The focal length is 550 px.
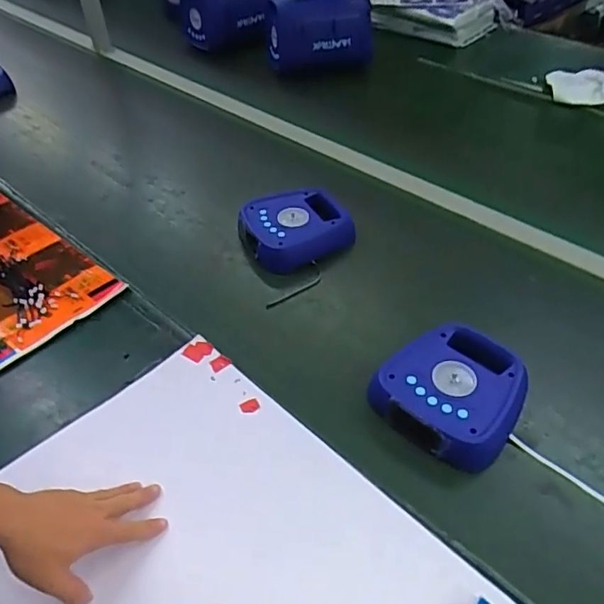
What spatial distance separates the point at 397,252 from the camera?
0.871 m

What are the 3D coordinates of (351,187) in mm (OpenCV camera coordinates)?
(90, -206, 987)

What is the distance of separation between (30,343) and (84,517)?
309 mm

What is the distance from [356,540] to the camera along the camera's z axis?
548 millimetres

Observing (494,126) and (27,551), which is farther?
(494,126)

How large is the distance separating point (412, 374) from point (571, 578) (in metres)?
0.254

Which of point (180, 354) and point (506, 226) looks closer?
point (180, 354)

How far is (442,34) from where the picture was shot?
4.089 ft

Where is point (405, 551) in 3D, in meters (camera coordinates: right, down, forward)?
(0.101, 0.243, 0.535)

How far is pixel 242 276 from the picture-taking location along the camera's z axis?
84.5 centimetres

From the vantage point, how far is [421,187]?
97.9 centimetres

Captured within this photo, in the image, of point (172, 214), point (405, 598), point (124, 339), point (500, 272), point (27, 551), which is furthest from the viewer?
point (172, 214)

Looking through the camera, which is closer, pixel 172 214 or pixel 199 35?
pixel 172 214

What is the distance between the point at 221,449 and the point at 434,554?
0.254 metres

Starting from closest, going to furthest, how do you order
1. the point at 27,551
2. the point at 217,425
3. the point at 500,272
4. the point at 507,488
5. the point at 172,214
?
the point at 27,551, the point at 507,488, the point at 217,425, the point at 500,272, the point at 172,214

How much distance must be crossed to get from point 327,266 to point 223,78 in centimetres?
55.7

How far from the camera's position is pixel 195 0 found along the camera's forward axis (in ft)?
3.855

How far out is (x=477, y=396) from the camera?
63.1 centimetres

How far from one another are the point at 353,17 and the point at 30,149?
0.744 meters

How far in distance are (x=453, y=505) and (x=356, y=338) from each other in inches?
9.74

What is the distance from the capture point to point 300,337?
2.511 feet

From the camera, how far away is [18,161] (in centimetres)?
105.9

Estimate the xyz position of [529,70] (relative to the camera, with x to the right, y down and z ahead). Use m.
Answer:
(0.563, -0.573, 1.359)
